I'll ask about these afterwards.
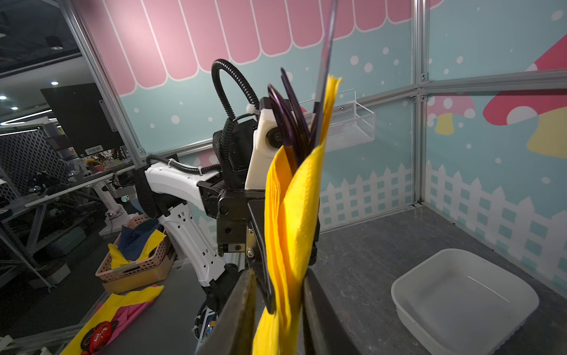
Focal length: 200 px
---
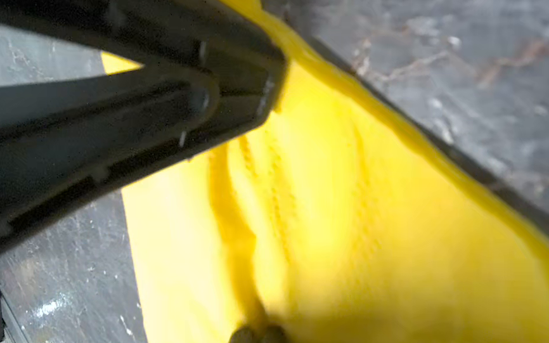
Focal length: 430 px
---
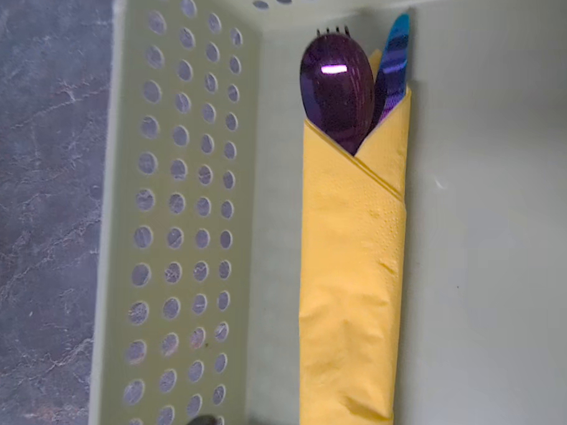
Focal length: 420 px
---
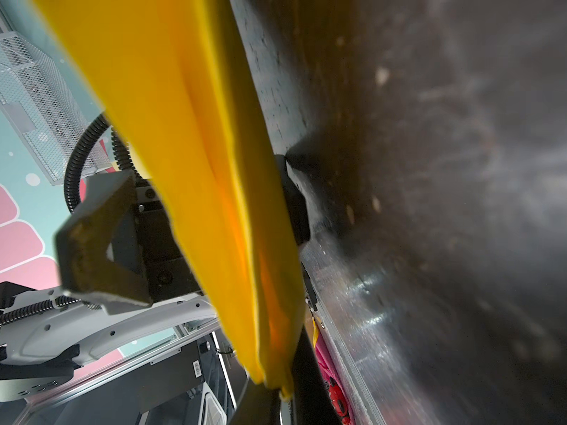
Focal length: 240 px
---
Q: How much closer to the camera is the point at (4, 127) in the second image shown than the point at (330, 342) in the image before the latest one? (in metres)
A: 0.14 meters
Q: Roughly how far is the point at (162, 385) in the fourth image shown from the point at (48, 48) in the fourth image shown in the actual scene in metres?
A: 1.04 meters
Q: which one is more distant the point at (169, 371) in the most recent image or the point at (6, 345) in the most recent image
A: The point at (169, 371) in the most recent image
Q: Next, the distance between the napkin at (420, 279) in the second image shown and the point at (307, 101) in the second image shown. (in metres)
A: 0.03 meters
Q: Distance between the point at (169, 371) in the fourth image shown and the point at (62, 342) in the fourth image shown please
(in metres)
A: 0.82 meters
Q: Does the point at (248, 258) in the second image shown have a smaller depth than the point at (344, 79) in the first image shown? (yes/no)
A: Yes
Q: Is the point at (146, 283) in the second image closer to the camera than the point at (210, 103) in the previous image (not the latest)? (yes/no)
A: Yes
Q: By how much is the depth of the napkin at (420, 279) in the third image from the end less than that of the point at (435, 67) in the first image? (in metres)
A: 0.58 meters
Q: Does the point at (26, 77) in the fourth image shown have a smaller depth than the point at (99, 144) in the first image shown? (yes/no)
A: Yes
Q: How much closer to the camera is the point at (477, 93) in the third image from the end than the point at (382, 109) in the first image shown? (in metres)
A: 0.68 meters
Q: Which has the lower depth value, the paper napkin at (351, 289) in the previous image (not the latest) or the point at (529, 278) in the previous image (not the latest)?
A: The point at (529, 278) in the previous image (not the latest)
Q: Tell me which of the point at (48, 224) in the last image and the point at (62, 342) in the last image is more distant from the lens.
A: The point at (48, 224) in the last image
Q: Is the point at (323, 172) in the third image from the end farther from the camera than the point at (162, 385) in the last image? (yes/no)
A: No
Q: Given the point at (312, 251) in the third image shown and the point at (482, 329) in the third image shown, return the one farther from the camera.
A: The point at (312, 251) in the third image shown
